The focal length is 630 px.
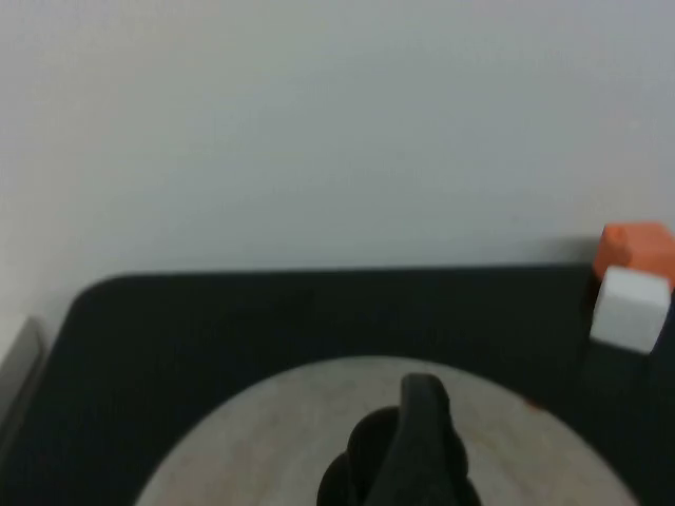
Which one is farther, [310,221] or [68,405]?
[310,221]

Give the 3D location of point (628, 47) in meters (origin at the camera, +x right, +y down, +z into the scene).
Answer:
(0.164, -0.119, 0.358)

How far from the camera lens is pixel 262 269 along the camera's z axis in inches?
17.44

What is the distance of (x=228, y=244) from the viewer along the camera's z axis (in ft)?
1.410

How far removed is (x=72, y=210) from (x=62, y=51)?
10.2 cm

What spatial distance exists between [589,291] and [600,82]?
133 millimetres

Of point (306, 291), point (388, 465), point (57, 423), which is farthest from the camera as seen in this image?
point (306, 291)

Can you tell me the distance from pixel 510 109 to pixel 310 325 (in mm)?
175

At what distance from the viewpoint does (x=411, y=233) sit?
0.430m

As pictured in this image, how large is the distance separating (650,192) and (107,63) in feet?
1.116

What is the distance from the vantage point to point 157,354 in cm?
36.2

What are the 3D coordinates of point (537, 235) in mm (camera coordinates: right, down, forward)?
(137, -18, 431)

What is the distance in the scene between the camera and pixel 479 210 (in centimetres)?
41.9

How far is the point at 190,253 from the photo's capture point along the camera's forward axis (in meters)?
0.433

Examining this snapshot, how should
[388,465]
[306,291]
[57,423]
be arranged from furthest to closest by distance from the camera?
[306,291] → [57,423] → [388,465]

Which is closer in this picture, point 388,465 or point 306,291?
point 388,465

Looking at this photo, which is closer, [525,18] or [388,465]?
[388,465]

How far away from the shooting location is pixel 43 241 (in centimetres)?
42.2

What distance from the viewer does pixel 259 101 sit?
14.58 inches

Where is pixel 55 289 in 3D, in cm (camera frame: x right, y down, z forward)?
(-19.1, 1.9, 44.0)

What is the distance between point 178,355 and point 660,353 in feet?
0.901

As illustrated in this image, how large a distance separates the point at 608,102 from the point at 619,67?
0.068 ft

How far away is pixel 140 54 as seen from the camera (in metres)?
0.358
